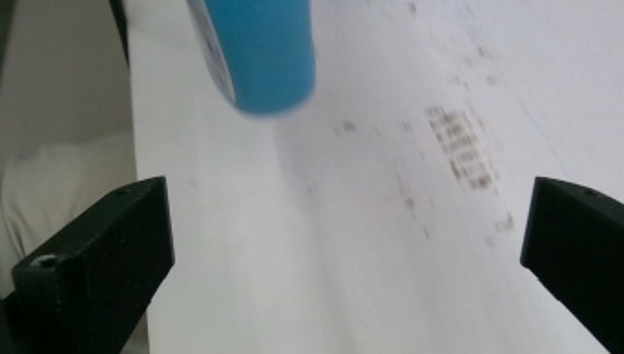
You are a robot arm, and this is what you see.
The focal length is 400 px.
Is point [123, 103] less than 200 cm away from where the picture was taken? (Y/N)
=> Y
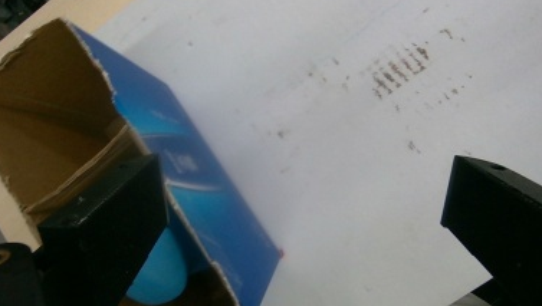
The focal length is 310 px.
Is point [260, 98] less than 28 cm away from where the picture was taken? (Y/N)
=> N
